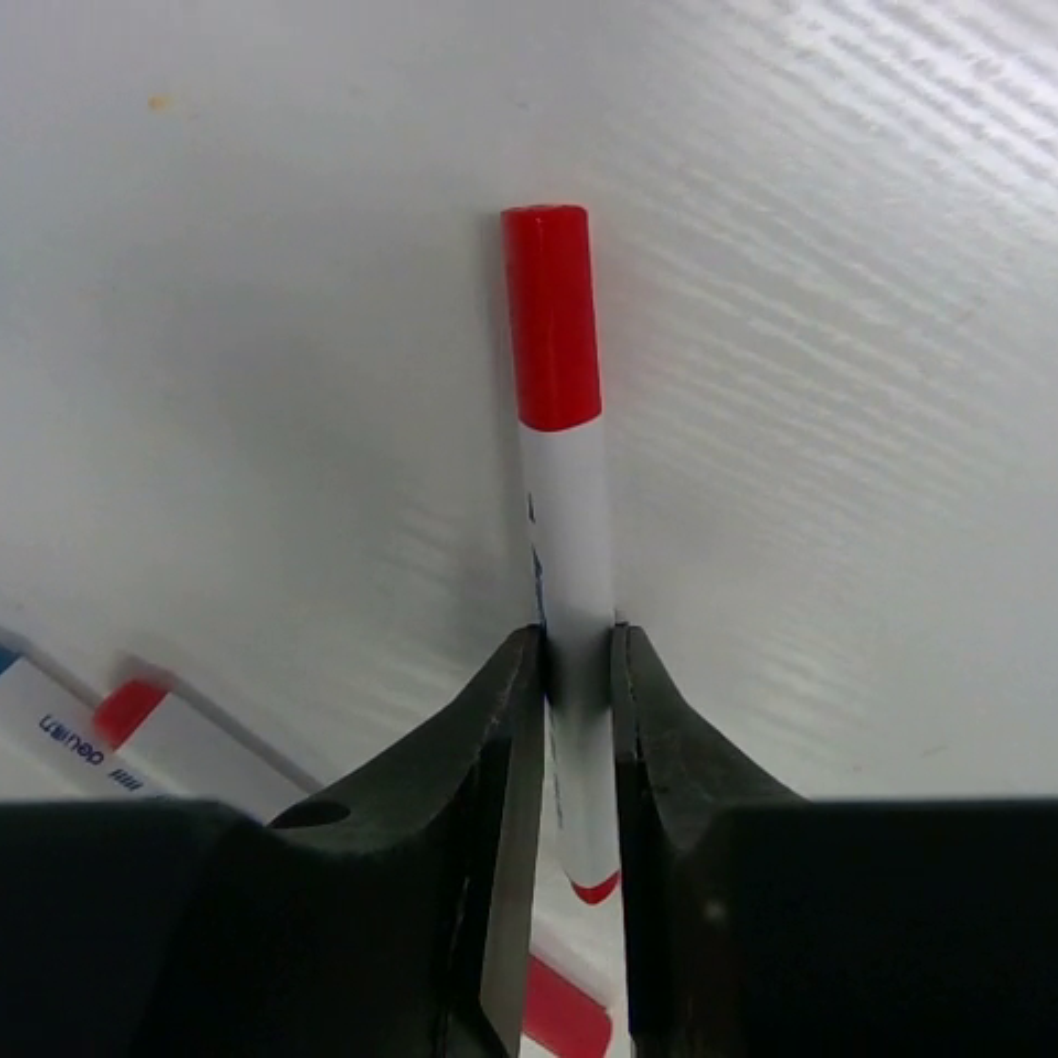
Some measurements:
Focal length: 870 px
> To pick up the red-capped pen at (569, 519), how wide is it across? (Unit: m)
0.013 metres
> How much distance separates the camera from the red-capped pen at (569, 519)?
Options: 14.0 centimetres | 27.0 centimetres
14.0 centimetres
